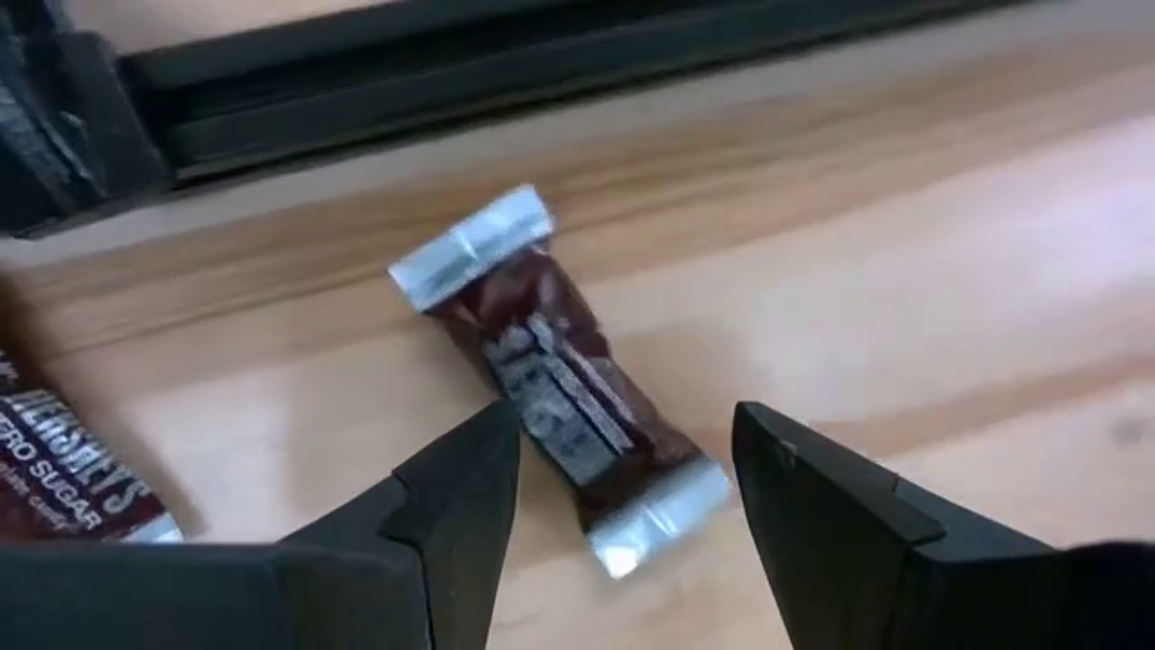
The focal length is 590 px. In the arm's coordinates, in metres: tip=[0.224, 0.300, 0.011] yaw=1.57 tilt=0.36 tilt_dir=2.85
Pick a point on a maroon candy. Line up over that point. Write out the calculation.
Maroon candy: at (558, 401)
Going straight down, the gripper lands at: (630, 427)
Offset right in the picture ≈ -0.014 m
Offset up in the picture ≈ 0.005 m
Picture right, in the arm's axes = (cos(yaw), sin(yaw)) = (cos(1.57), sin(1.57)) = (0.001, 1.000)
Picture up, in the arm's axes = (-sin(yaw), cos(yaw)) = (-1.000, 0.001)
Move = offset right · picture right + offset up · picture up = -0.014 · (0.001, 1.000) + 0.005 · (-1.000, 0.001) = (-0.005, -0.014) m
New position = tip + move = (0.224, 0.300) + (-0.005, -0.014) = (0.219, 0.286) m
Distance to move = √((-0.005)² + (-0.014)²) = 0.015 m
Lined up before moving (within 0.02 m)? 0.015 < 0.02, so yes
